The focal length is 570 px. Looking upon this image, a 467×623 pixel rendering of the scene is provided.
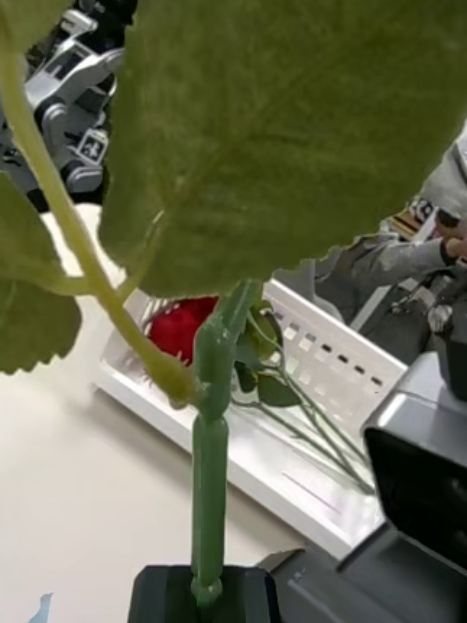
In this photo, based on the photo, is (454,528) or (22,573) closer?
(454,528)

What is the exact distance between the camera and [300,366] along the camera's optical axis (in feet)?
2.484

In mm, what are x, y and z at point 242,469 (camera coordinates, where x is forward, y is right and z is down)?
(528, 8, 145)

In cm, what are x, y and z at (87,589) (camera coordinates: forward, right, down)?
(40.2, -10.4, 19.8)

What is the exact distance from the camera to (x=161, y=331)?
2.038ft

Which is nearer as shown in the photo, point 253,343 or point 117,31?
point 253,343

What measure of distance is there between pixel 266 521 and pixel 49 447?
21.6 centimetres

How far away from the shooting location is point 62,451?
1.608ft

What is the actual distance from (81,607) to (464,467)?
1.203 feet

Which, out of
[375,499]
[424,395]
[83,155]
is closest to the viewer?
[424,395]

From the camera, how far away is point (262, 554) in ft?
1.669

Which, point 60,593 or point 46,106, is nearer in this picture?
point 60,593

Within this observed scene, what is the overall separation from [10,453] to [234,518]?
0.210 m

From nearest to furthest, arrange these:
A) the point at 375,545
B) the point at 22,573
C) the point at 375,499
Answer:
the point at 375,545 → the point at 22,573 → the point at 375,499

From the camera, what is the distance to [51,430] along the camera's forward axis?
50.3cm

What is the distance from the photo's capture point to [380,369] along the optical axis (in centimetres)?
72.3

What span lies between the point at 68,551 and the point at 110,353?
20.2cm

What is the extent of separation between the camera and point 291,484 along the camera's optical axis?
595 millimetres

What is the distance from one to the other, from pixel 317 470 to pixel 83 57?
174.7 centimetres

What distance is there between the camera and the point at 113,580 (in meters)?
0.417

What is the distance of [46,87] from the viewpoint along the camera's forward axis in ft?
6.058

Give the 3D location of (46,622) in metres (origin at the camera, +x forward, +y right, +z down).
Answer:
(0.368, -0.122, 0.204)

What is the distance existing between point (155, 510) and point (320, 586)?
0.361 metres
